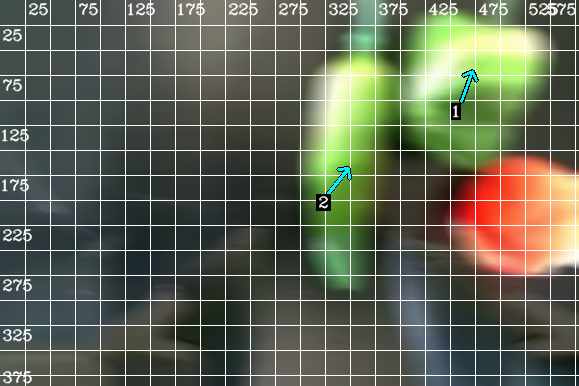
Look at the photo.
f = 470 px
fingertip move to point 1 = right 2.5 centimetres, up 4.3 centimetres, back 0.6 centimetres
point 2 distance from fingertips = 2.2 centimetres
